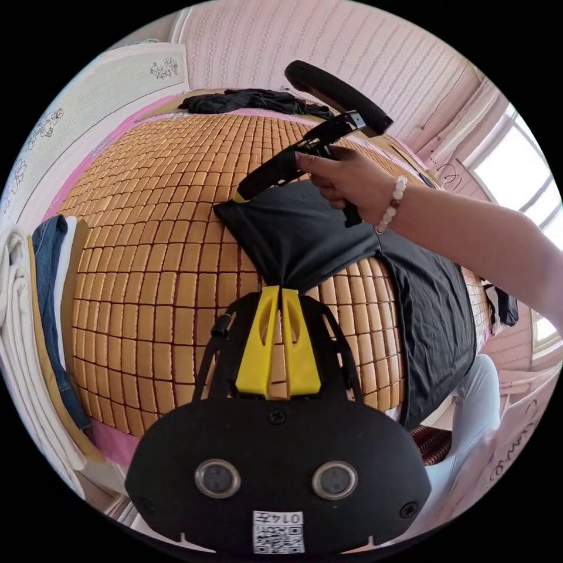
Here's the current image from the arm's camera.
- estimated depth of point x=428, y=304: 0.277 m
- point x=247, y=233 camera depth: 0.218 m
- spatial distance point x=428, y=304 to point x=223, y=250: 0.409 m
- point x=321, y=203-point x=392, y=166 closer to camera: Point x=321, y=203
